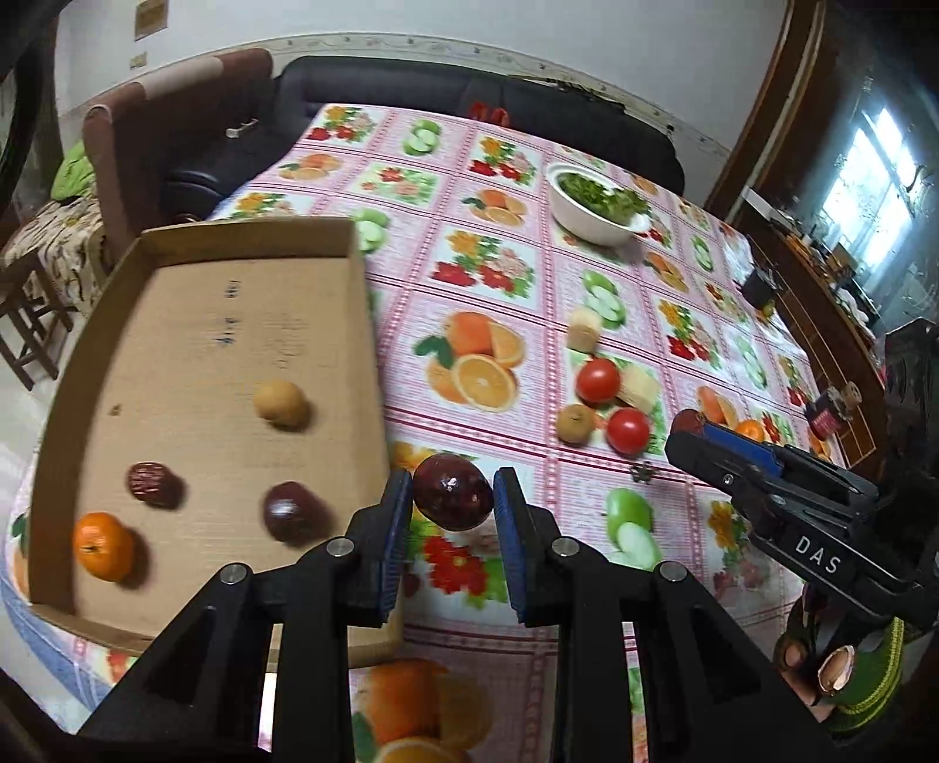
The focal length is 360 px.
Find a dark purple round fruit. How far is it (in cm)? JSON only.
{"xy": [452, 492], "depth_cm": 11.4}
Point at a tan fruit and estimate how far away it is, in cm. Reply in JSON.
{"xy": [280, 404], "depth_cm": 17.7}
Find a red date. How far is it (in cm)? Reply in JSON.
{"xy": [151, 483], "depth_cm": 13.2}
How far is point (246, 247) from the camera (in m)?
0.26
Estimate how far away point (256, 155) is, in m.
1.01
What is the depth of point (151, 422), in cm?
16.4
